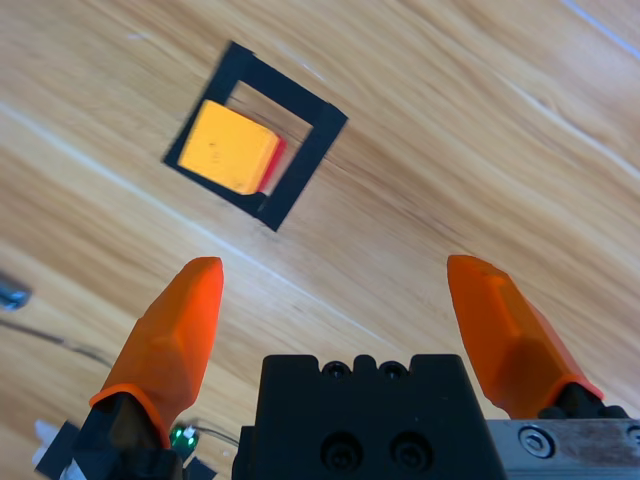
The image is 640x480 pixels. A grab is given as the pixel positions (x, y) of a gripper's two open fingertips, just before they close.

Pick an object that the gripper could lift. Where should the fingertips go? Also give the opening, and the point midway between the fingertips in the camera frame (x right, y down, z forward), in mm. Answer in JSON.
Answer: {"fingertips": [[189, 129], [281, 174]], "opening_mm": 63, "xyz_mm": [-52, -60, 243]}

